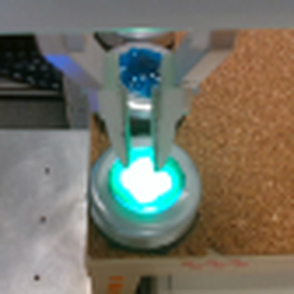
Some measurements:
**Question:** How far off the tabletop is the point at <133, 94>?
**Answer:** The point at <133, 94> is 42 mm above the tabletop.

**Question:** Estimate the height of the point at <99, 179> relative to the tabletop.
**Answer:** Relative to the tabletop, the height of the point at <99, 179> is 35 mm.

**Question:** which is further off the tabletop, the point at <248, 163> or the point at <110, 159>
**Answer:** The one that's higher is the point at <110, 159>.

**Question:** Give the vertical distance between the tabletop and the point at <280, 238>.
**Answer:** Relative to the tabletop, the height of the point at <280, 238> is 0 mm.

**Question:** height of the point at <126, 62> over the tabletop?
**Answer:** Measured up from the tabletop, the point at <126, 62> is at 45 mm.

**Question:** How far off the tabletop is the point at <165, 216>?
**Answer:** The point at <165, 216> is 35 mm above the tabletop.

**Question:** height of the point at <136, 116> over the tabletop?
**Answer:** Measured up from the tabletop, the point at <136, 116> is at 34 mm.

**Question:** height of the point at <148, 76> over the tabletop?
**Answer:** Relative to the tabletop, the height of the point at <148, 76> is 44 mm.

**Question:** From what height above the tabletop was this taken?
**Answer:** The camera is 228 mm above the tabletop.

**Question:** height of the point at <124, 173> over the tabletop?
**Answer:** Measured up from the tabletop, the point at <124, 173> is at 40 mm.

